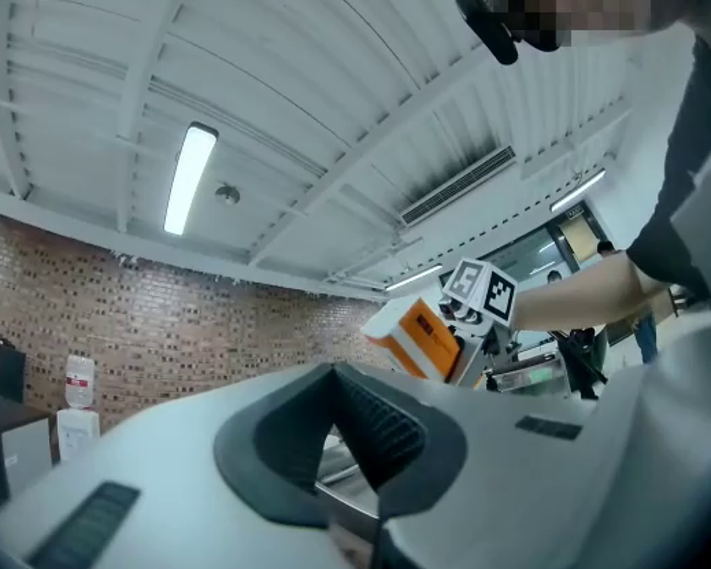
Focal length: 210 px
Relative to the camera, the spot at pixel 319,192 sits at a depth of 237cm.
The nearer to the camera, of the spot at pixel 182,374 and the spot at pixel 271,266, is the spot at pixel 182,374.
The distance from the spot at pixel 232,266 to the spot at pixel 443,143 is 375cm.
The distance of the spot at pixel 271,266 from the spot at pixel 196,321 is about 172cm.
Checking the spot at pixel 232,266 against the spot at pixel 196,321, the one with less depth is the spot at pixel 196,321.
